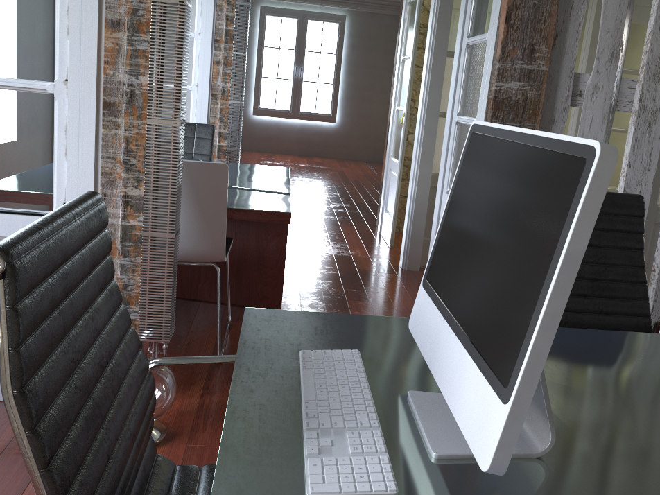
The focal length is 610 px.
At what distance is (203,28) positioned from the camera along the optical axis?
494 centimetres

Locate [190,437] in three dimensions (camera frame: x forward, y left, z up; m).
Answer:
(2.23, 0.49, -0.67)

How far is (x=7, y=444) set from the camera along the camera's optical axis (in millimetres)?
2086

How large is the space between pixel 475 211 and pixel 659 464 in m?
0.48

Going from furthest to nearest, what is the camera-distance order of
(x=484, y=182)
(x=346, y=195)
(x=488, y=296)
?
(x=346, y=195)
(x=484, y=182)
(x=488, y=296)

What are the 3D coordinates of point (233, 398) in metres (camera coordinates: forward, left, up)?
(1.03, 0.16, -0.25)

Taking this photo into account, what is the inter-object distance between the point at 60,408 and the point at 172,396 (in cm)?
133

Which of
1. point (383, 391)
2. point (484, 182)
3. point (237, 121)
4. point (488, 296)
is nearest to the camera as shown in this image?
point (488, 296)

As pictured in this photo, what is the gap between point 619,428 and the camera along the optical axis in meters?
1.05

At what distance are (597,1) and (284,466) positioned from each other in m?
4.46

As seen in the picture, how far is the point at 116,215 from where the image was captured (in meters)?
2.16

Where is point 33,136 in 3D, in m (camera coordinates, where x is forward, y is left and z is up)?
(2.11, 1.02, 0.38)

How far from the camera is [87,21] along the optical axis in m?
2.00

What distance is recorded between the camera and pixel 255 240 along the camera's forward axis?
3434 millimetres

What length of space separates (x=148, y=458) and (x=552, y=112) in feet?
5.56

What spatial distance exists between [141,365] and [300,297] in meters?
2.59

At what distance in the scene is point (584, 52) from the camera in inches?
175

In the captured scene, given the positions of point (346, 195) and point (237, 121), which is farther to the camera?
point (346, 195)

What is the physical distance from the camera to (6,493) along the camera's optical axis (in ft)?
6.09

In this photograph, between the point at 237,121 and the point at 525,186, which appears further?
the point at 237,121

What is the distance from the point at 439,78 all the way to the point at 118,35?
2.73 meters

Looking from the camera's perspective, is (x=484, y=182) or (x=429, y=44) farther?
(x=429, y=44)

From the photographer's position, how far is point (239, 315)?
3.39 meters
